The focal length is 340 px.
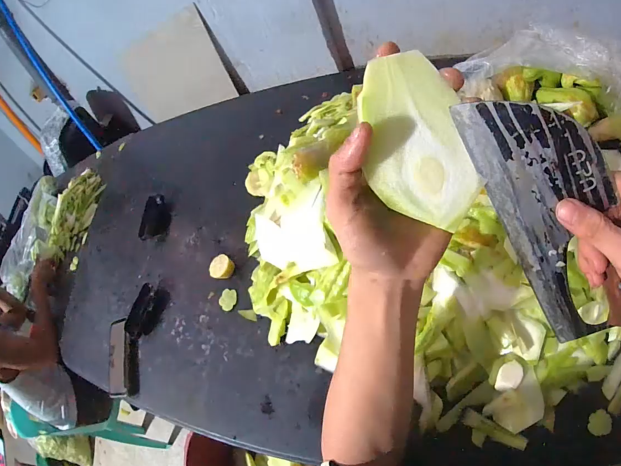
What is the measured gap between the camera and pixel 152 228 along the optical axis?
0.712m

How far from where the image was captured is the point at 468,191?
198mm

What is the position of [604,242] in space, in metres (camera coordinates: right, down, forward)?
(0.175, 0.004, 0.148)

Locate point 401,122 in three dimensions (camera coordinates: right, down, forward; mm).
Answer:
(53, -68, 195)

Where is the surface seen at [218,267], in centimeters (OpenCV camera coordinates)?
(-15.9, 5.6, 55.9)

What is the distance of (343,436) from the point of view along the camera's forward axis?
27.0 cm

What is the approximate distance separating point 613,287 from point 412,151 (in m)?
0.182

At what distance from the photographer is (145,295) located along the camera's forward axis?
2.071 ft

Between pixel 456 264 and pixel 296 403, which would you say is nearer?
pixel 456 264

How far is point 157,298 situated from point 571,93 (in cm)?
82.6

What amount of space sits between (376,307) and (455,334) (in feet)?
0.537

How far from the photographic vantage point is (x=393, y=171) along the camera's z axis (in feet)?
0.662

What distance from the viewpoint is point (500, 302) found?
32.5cm

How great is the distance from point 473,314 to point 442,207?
19.9 cm

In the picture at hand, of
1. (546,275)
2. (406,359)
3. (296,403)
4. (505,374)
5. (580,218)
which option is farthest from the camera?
(296,403)

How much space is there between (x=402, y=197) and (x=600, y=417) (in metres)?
0.349

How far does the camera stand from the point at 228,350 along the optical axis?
1.652 ft

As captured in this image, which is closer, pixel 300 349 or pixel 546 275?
pixel 546 275

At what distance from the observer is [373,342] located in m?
0.249

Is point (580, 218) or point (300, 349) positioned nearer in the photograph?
point (580, 218)

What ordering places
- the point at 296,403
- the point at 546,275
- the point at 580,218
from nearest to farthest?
1. the point at 580,218
2. the point at 546,275
3. the point at 296,403

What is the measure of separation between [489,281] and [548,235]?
153 millimetres

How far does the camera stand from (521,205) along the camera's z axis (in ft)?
0.620
